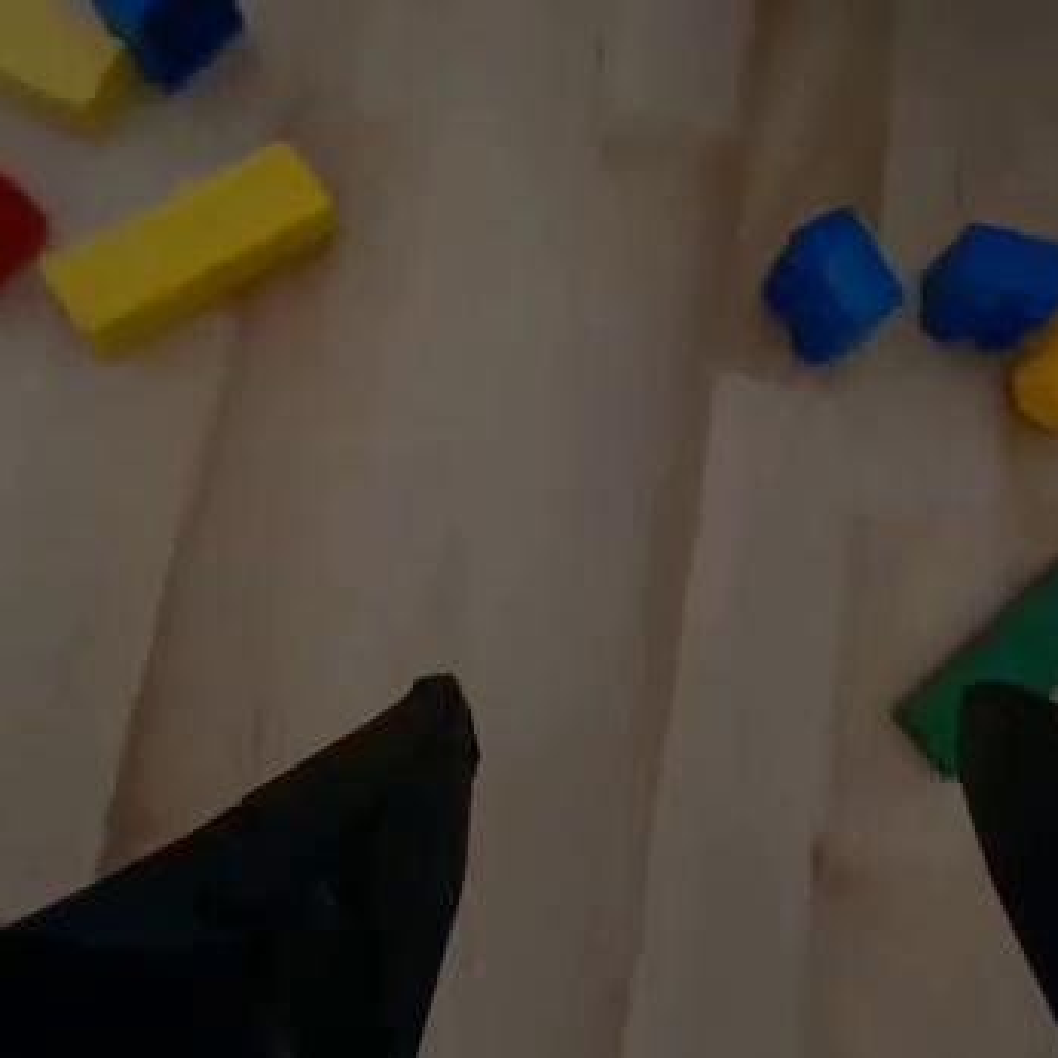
<question>Where the small blue block at pixel (x=833, y=292) is the reference, is the yellow block at pixel (x=160, y=264) right or left of it in the photo?</question>
<answer>left</answer>
<question>Given a maximum jaw aperture of 71 mm, is the small blue block at pixel (x=833, y=292) too wide to be grasped between the jaws?</question>
<answer>no</answer>
